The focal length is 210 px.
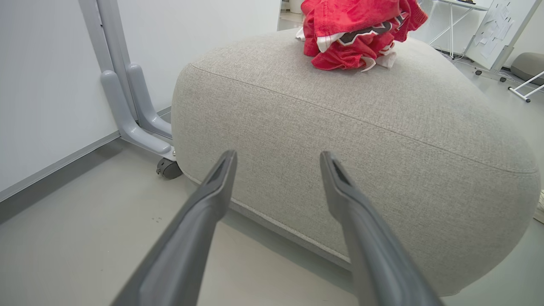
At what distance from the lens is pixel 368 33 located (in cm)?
25.6

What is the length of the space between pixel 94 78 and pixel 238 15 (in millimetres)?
615

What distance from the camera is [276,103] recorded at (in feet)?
0.896

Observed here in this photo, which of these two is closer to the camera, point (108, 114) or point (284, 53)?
point (284, 53)

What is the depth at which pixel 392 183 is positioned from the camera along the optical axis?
236 millimetres

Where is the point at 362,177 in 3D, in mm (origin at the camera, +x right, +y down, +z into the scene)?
(107, 36, 245)

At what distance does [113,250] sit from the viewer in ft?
1.258

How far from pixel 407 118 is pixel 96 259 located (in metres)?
0.556

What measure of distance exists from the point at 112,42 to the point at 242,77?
0.400 m

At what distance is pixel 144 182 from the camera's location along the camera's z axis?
52.1 centimetres

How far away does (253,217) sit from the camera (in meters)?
0.393

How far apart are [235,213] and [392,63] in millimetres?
428

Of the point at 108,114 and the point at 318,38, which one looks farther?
the point at 108,114

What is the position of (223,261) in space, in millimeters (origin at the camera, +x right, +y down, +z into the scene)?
(-94, 222, 400)

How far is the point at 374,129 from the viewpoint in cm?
24.1

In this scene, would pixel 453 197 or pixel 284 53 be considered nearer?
pixel 453 197

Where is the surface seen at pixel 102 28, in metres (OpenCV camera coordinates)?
(-0.378, -0.266, 0.442)

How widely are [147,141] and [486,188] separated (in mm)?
650

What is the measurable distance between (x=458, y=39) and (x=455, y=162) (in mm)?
3653

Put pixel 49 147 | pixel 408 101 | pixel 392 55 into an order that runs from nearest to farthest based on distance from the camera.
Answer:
pixel 408 101 < pixel 392 55 < pixel 49 147

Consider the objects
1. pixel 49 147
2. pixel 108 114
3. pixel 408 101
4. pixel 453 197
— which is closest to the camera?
pixel 453 197

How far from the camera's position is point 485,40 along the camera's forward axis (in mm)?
2306

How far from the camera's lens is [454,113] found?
0.248 m
